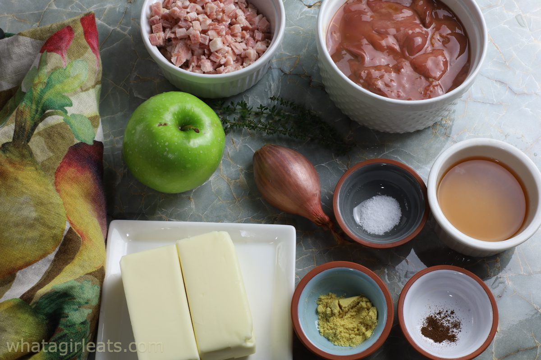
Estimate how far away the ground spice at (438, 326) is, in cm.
59.1
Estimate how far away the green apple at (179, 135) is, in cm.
58.9
